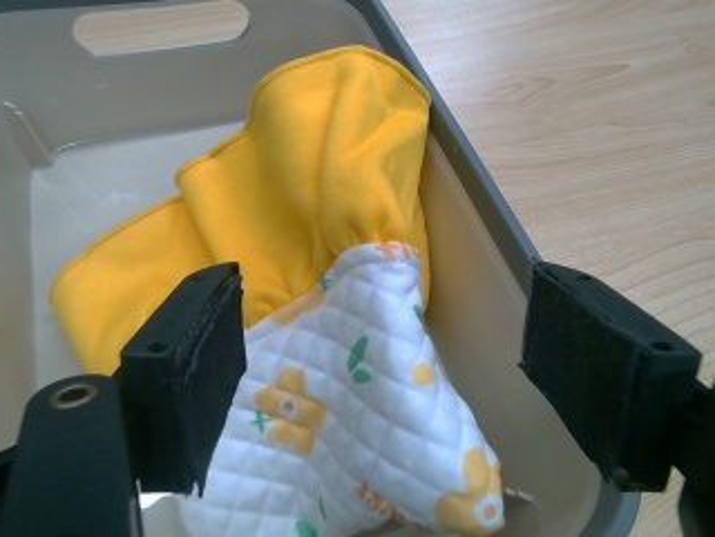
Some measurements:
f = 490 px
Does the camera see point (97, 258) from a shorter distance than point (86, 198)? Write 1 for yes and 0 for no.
1

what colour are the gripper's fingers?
they're black.

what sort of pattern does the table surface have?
it has a light wood grain pattern.

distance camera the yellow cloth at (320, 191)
6.3 inches

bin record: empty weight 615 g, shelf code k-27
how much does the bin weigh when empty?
615 g

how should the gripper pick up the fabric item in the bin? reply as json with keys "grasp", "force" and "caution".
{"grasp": "pinch a raised, bunched-up fold from above", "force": "gentle but firm enough that the fabric doesn't slip", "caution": "keep the fingers clear of the bin wall and lift slowly"}

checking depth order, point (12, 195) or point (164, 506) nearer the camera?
point (164, 506)

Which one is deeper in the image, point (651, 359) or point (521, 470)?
point (521, 470)

